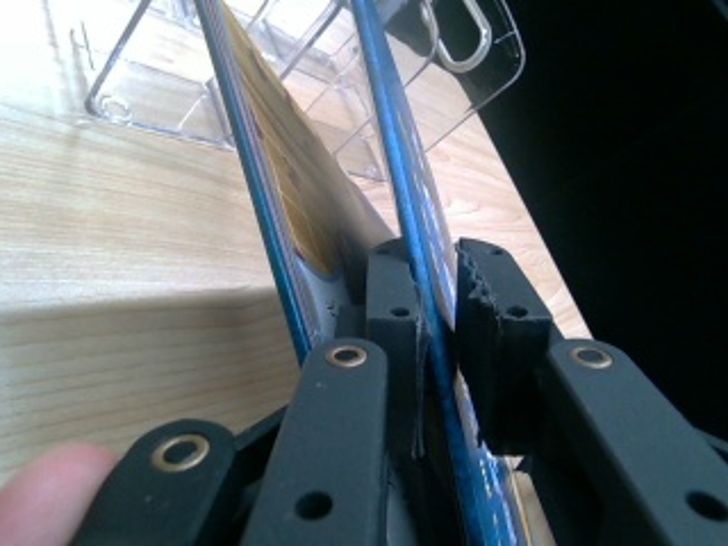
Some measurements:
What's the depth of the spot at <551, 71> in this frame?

Close to 137 cm.

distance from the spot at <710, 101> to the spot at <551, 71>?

I'd say 41 cm.

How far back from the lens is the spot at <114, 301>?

21 cm from the camera.

